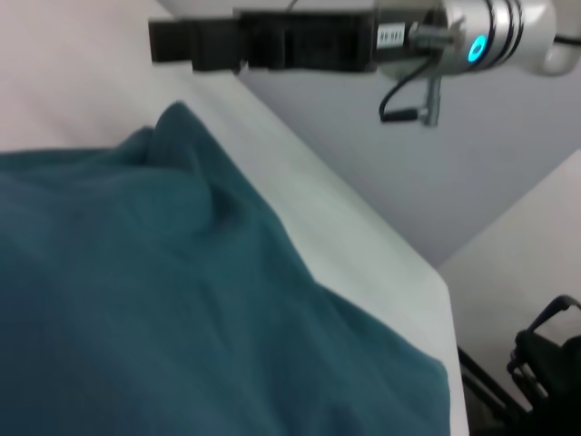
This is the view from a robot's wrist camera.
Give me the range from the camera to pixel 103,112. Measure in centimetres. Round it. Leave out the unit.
37
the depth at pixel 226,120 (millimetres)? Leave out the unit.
547
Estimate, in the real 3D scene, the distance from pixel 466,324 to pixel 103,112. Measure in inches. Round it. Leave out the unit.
102
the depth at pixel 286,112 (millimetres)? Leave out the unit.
740
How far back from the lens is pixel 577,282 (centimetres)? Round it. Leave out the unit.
251
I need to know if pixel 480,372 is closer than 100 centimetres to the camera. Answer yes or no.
no
